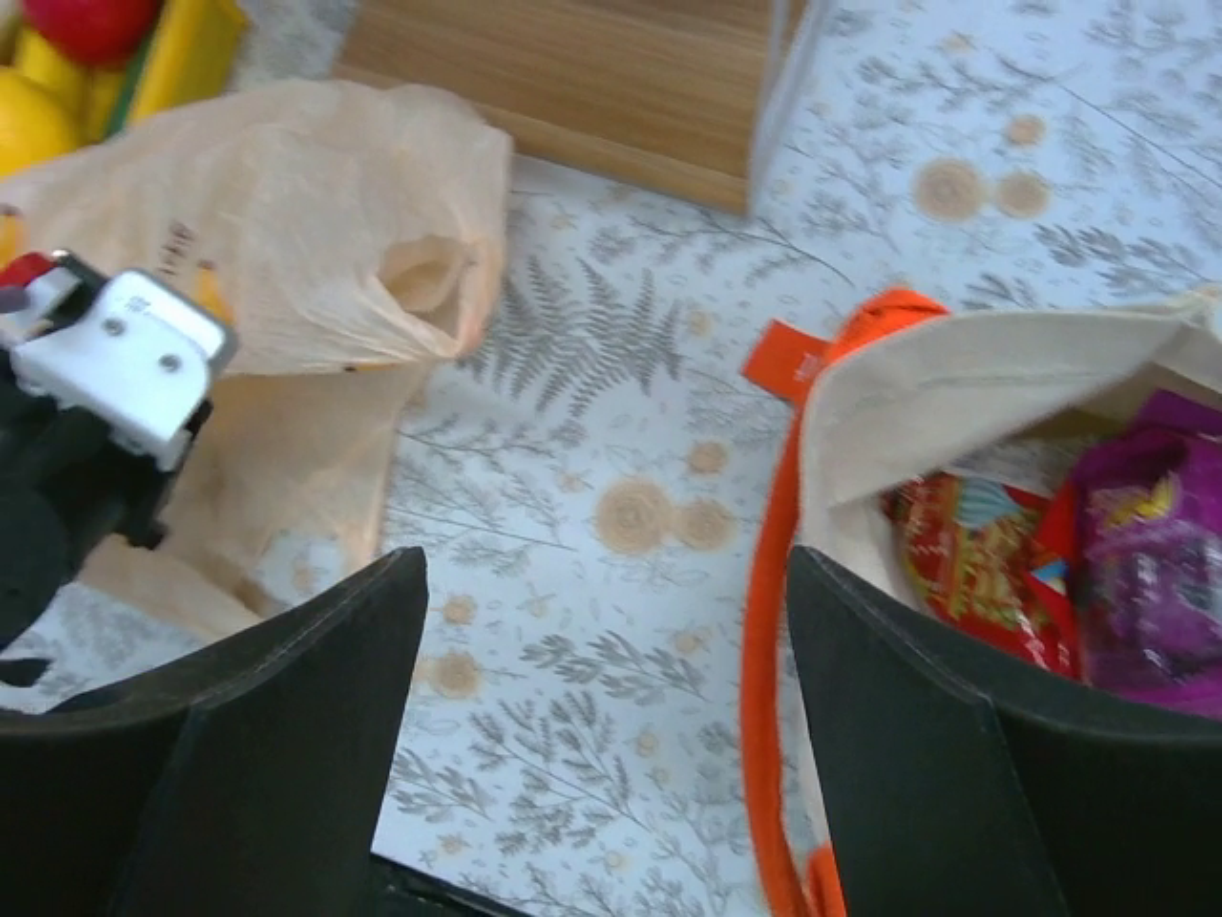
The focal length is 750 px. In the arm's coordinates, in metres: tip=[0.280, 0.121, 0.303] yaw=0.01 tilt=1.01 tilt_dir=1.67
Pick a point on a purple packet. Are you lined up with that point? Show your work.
Purple packet: at (1152, 482)
Spot straight below the gripper: (682, 563)
Gap right in the picture ≈ 0.176 m
Gap up in the picture ≈ 0.028 m
Picture right, in the arm's axes = (cos(yaw), sin(yaw)) = (cos(0.01), sin(0.01)) = (1.000, 0.010)
Picture up, in the arm's axes = (-sin(yaw), cos(yaw)) = (-0.010, 1.000)
Move = gap right × picture right + gap up × picture up = 0.176 × (1.000, 0.010) + 0.028 × (-0.010, 1.000) = (0.176, 0.030) m
Target = tip + move = (0.280, 0.121) + (0.176, 0.030) = (0.456, 0.151) m
Length of the move = √(0.176² + 0.030²) = 0.179 m
Lined up (within 0.02 m)? 0.179 ≥ 0.02, so no
